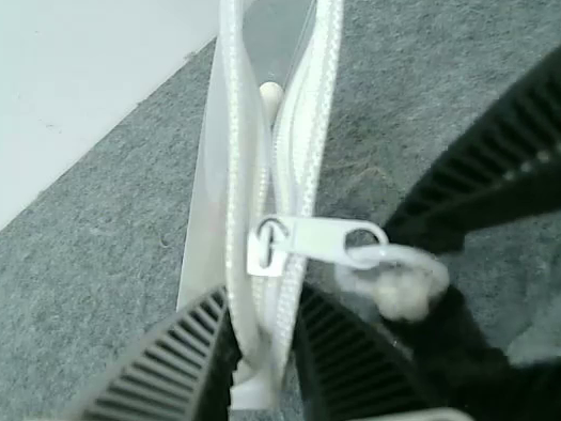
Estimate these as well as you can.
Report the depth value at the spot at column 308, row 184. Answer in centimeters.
10.8
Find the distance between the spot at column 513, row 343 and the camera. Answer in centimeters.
19.8
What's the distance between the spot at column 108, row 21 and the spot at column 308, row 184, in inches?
16.7
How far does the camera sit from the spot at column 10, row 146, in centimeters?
46.6
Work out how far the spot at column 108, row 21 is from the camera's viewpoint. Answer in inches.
18.1
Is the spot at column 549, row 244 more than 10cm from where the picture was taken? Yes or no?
Yes
